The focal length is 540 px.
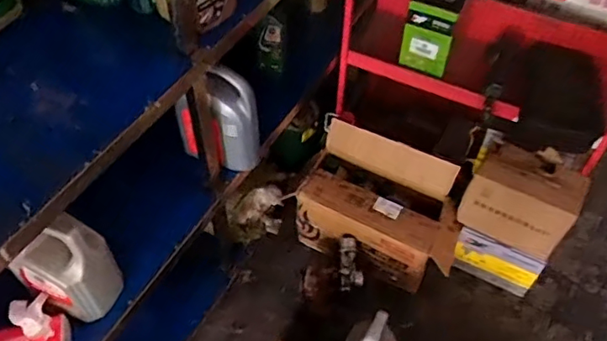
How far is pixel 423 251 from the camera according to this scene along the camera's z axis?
1.53 meters

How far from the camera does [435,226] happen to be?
1.58m

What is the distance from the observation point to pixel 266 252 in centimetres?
174.5

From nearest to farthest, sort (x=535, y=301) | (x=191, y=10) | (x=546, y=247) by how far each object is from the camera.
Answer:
1. (x=191, y=10)
2. (x=546, y=247)
3. (x=535, y=301)

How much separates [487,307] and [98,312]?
3.799 feet

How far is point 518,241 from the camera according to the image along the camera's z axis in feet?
5.10

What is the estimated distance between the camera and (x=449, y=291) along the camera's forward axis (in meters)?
1.71

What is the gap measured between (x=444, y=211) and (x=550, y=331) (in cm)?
50.6

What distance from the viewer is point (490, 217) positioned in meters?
1.55

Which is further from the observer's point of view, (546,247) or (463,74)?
(463,74)

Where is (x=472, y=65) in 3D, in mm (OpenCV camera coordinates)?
(532, -332, 1689)

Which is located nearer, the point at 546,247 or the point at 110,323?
the point at 110,323

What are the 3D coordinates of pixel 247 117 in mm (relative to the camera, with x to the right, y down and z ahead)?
(-130, -124, 1253)

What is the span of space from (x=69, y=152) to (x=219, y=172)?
0.42 meters

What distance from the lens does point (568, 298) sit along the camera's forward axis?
170.4 centimetres

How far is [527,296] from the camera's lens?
1.70 meters

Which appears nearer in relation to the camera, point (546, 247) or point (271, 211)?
point (546, 247)

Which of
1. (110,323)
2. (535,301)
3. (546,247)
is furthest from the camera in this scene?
(535,301)

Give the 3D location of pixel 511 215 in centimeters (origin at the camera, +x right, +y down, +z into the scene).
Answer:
(58.3, 12.6, 150.6)

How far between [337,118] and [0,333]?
44.72 inches

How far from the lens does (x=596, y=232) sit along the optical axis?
6.111ft

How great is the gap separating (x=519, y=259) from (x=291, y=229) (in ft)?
2.32

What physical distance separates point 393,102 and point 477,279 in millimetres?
699
